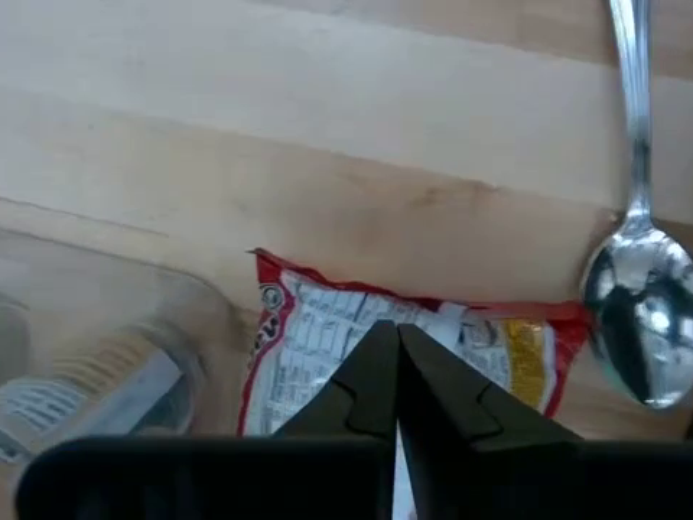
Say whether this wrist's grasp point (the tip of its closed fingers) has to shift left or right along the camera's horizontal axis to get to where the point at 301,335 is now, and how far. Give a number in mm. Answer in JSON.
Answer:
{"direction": "left", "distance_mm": 27}

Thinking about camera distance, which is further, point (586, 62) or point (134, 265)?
point (134, 265)

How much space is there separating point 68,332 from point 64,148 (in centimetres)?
8.0

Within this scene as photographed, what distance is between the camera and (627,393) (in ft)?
0.506

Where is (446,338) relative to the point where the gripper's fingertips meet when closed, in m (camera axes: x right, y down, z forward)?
(0.018, 0.005, 0.032)

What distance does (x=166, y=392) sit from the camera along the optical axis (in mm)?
163

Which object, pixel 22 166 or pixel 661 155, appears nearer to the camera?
pixel 661 155

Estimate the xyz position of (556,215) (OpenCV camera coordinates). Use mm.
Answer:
(73, -15, 162)

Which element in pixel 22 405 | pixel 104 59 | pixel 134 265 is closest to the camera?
pixel 22 405

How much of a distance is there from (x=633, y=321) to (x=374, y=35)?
0.420 feet

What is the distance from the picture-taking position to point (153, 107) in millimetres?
174

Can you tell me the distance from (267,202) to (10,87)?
0.358 ft

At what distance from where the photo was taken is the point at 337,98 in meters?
0.163

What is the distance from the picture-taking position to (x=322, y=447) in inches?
1.37

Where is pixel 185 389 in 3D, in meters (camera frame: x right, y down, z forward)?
(-0.059, 0.048, 0.173)

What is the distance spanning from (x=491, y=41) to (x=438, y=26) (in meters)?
0.018

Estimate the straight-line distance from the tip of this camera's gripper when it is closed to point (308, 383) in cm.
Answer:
4.9

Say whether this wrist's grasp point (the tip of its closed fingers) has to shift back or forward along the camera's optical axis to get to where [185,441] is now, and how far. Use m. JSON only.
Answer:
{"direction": "back", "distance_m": 0.073}

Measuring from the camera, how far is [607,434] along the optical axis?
18.2 centimetres

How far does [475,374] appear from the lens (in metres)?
0.077

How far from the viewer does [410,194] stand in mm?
168

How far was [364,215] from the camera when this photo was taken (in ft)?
0.566

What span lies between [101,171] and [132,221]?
2.2 centimetres

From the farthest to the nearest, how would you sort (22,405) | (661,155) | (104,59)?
(104,59), (661,155), (22,405)

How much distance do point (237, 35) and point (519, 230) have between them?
12.0 cm

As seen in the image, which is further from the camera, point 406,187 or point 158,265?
point 158,265

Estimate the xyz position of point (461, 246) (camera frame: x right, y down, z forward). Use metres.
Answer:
(0.042, -0.005, 0.170)
